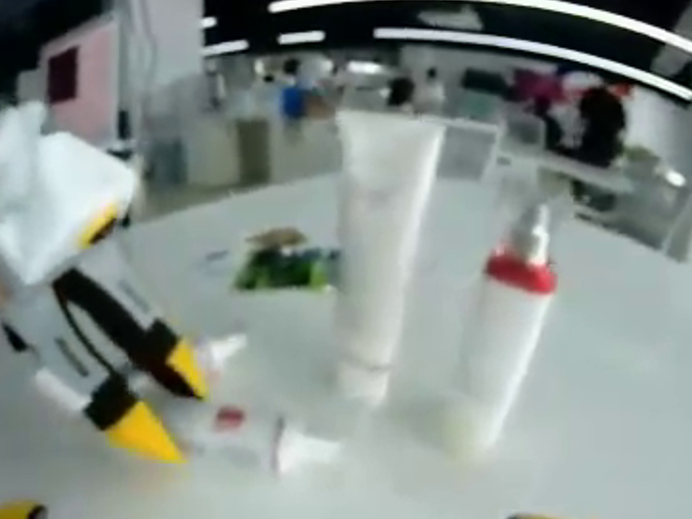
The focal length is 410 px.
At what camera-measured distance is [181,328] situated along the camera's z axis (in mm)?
338

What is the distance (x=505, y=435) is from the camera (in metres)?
0.248

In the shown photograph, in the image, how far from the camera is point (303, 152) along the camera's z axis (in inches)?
112.60

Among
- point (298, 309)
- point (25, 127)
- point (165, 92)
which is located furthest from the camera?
point (165, 92)

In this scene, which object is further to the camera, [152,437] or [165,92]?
[165,92]

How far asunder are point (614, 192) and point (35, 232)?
2.673 meters

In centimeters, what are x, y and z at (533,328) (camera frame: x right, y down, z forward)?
(9.6, 3.1, 18.8)

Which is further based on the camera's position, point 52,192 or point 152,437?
point 152,437

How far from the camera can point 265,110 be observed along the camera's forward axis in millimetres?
2972

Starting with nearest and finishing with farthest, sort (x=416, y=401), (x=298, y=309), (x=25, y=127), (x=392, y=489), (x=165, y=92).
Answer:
(x=25, y=127) < (x=392, y=489) < (x=416, y=401) < (x=298, y=309) < (x=165, y=92)

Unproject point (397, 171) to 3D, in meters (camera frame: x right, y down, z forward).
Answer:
(0.028, -0.048, 0.215)

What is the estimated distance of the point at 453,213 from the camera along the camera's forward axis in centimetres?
74.6

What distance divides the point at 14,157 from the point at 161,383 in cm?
17.1

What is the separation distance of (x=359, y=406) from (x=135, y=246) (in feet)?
1.364

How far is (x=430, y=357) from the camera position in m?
0.327

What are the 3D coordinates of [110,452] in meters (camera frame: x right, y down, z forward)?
(-0.144, 0.117, 0.200)

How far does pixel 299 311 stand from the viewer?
1.245ft

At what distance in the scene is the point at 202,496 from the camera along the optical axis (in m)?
0.184

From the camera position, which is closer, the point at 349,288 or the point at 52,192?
the point at 52,192

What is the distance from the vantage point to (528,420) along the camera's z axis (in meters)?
0.263

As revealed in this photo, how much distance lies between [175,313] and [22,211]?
243 mm

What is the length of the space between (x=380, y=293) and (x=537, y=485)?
15.8cm

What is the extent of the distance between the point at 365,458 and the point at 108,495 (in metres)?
0.155
